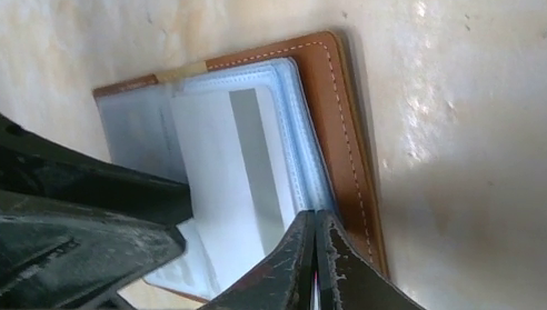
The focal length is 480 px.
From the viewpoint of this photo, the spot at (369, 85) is 131 millimetres away.
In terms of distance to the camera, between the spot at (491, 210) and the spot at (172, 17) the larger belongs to the spot at (172, 17).
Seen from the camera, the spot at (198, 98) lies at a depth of 181 millimetres.
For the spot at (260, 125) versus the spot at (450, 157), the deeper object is the spot at (260, 125).
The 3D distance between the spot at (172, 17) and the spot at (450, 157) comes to 126 millimetres.
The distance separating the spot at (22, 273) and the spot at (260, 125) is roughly 99 millimetres.
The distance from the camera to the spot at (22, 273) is 177 millimetres.
